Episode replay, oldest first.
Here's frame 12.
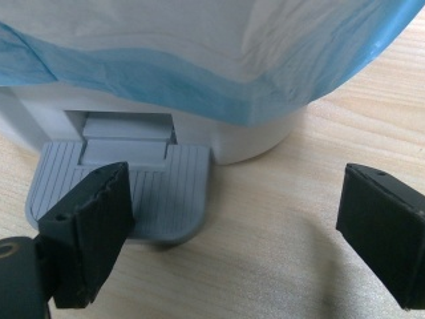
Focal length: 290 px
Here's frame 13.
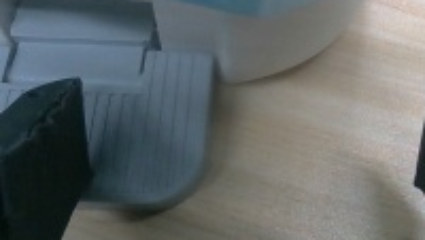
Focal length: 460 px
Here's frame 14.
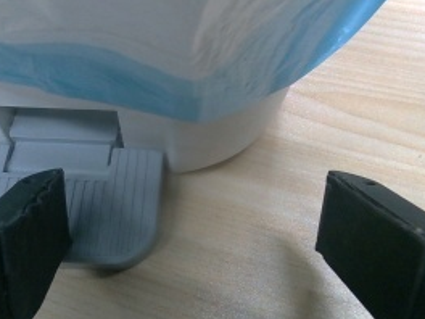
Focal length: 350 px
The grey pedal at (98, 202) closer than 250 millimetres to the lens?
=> yes
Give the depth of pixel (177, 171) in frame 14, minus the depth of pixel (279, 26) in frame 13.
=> 21 millimetres
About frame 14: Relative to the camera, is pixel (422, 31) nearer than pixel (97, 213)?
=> no
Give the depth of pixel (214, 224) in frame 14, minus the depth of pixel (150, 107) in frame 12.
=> 29 millimetres
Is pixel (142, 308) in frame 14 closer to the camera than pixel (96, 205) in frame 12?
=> no
